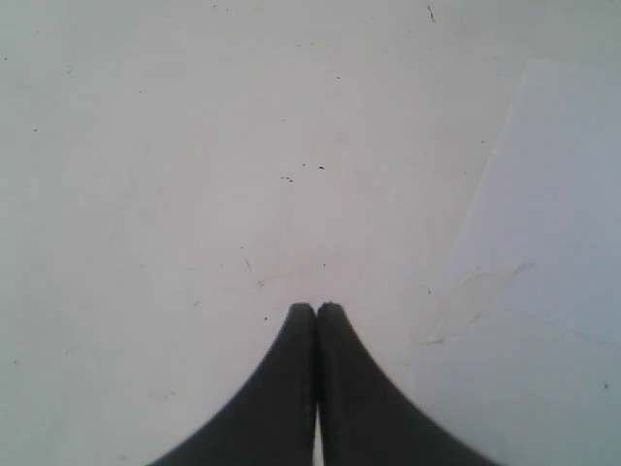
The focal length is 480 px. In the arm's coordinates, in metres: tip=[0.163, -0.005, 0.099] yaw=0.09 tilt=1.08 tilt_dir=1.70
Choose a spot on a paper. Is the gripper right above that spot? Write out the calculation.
Paper: at (564, 194)
Going straight down, the gripper lands at: (332, 460)
Gap right in the image ~ 0.140 m
Gap up in the image ~ 0.140 m
Image right, in the arm's axes = (cos(yaw), sin(yaw)) = (cos(0.09), sin(0.09)) = (0.996, 0.090)
Image up, in the arm's axes = (-sin(yaw), cos(yaw)) = (-0.090, 0.996)
Move = gap right * image right + gap up * image up = 0.140 * (0.996, 0.090) + 0.140 * (-0.090, 0.996) = (0.127, 0.152) m
Target = tip + move = (0.163, -0.005) + (0.127, 0.152) = (0.290, 0.147) m
Length of the move = sqrt(0.127**2 + 0.152**2) = 0.198 m
Lined up (within 0.02 m)? 0.198 >= 0.02, so no
